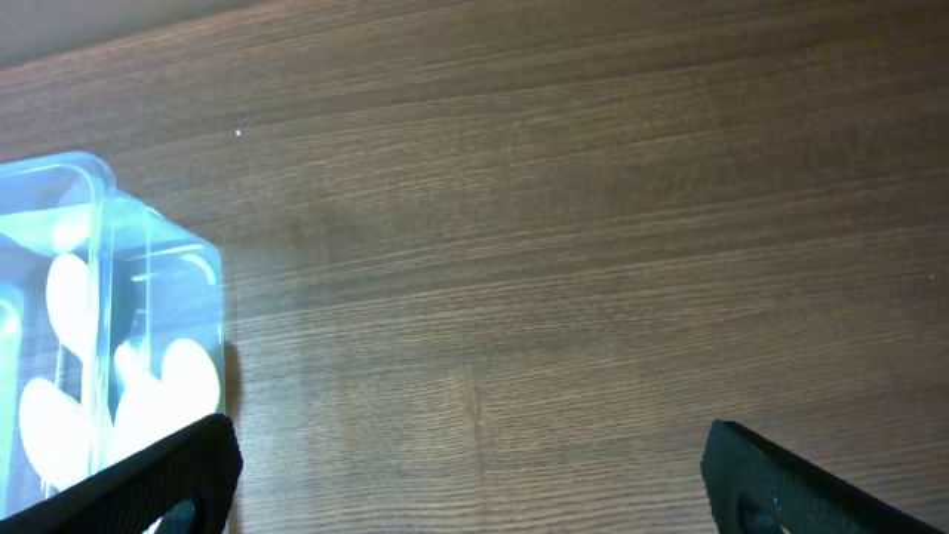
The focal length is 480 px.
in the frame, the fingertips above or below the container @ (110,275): below
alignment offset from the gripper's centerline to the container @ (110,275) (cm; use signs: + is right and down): (-22, 6)
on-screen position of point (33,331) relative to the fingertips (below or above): above
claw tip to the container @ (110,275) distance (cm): 30
